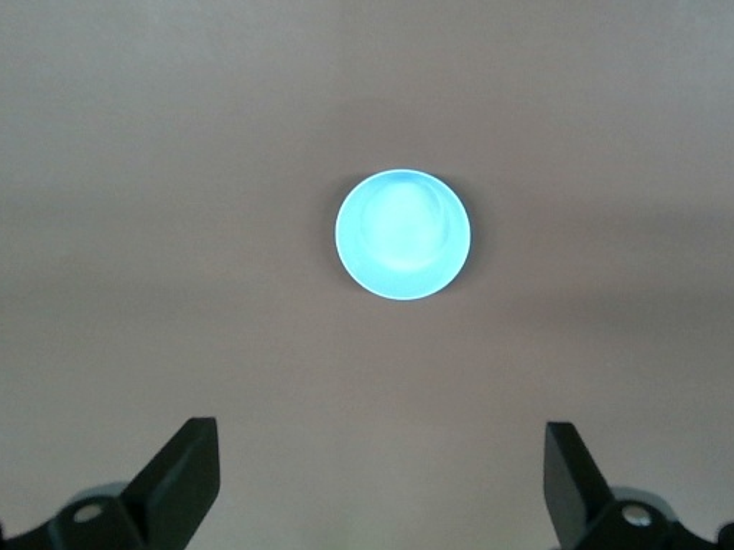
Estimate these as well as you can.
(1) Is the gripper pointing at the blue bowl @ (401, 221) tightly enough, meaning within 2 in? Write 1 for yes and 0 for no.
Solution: 1
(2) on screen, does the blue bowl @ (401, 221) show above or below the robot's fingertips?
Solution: Above
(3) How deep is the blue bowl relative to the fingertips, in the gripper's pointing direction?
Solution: About 14.9 in
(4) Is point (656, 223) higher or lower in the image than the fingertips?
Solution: Higher
